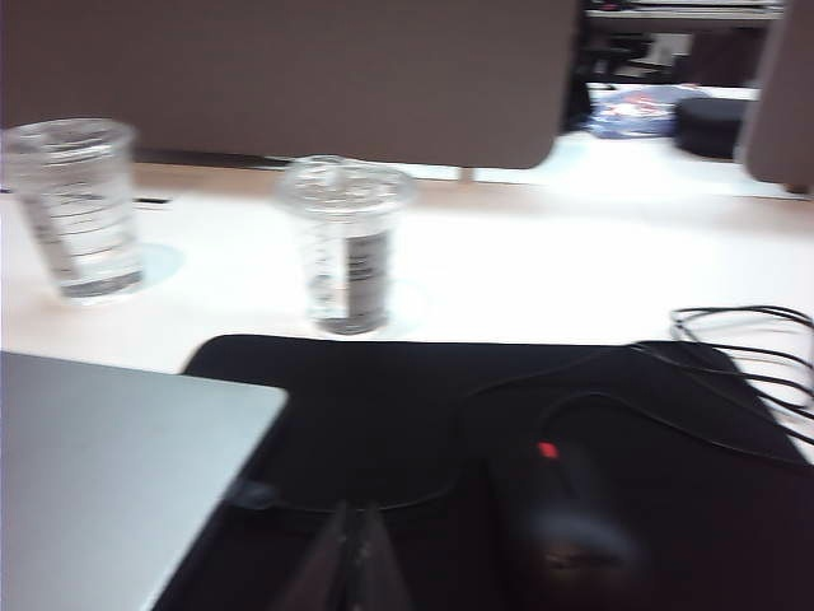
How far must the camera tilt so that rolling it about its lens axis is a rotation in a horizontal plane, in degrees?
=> 60
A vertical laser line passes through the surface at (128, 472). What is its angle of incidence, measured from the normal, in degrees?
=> 1
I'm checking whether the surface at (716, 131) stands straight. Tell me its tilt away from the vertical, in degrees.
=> 7
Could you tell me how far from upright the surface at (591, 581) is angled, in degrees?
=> 65
